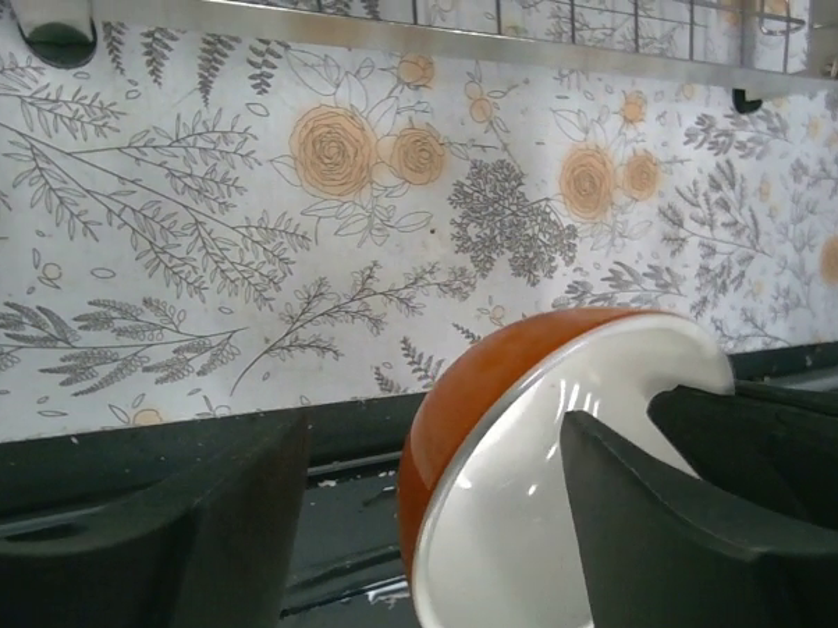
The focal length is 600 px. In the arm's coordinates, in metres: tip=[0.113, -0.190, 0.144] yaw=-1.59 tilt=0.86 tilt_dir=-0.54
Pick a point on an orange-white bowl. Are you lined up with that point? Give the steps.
Orange-white bowl: pixel (482, 571)
Going straight down, the gripper lands at: (438, 416)
Offset right in the picture: about 0.024 m
Offset up in the picture: about -0.057 m
Picture right, in the arm's axes = (cos(yaw), sin(yaw)) = (cos(-1.59), sin(-1.59)) = (-0.019, -1.000)
Picture up, in the arm's axes = (-sin(yaw), cos(yaw)) = (1.000, -0.019)
Move = offset right * picture right + offset up * picture up = 0.024 * (-0.019, -1.000) + (-0.057) * (1.000, -0.019) = (-0.057, -0.023) m
Target = tip + move = (0.113, -0.190) + (-0.057, -0.023) = (0.056, -0.213) m
Distance to move = sqrt((-0.057)^2 + (-0.023)^2) = 0.061 m
Lined up (within 0.02 m)? 0.061 >= 0.02, so no
